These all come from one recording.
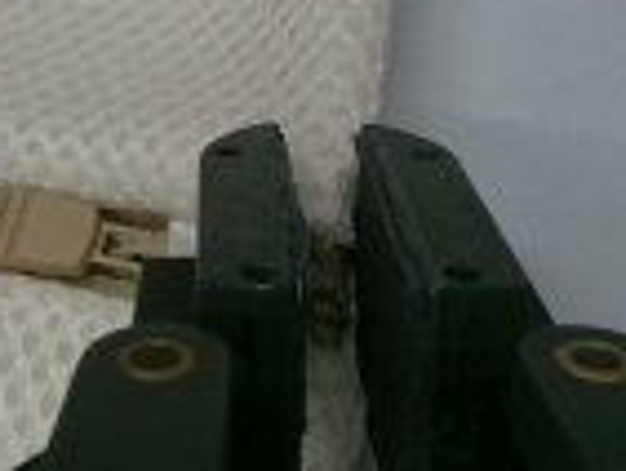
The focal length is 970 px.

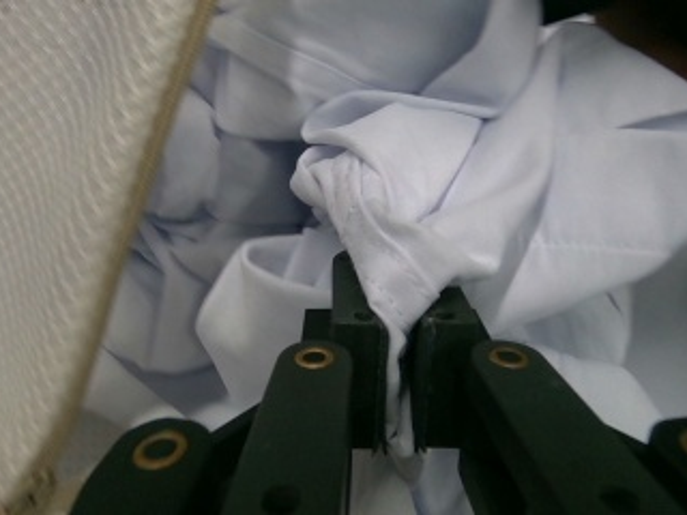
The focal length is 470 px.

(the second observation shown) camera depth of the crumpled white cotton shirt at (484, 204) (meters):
0.10
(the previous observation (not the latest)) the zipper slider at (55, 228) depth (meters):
0.10
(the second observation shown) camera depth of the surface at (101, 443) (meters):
0.16
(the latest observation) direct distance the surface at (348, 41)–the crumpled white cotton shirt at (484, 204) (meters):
0.07
